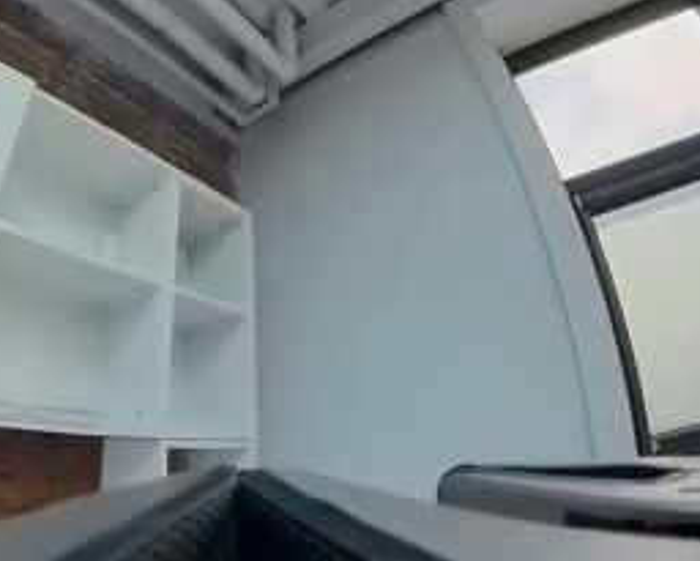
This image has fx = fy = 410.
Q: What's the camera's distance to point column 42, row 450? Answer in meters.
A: 0.719 m
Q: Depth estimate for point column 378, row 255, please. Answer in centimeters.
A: 132.6 cm
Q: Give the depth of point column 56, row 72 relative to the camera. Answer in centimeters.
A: 98.1 cm
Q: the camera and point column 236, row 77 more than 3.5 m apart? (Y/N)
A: N
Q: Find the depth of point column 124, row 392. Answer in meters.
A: 0.781 m
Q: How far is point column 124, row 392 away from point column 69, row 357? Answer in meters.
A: 0.167 m
